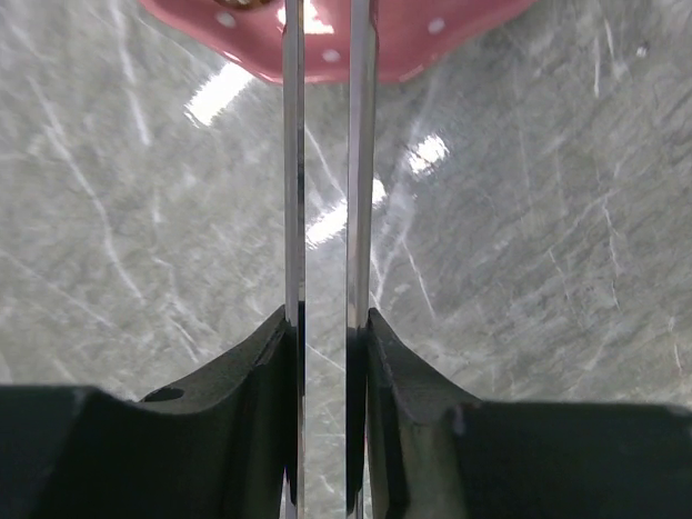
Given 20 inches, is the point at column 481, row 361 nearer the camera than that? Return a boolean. true
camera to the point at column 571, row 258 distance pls 9.4 inches
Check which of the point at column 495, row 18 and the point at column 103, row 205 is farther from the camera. the point at column 103, row 205
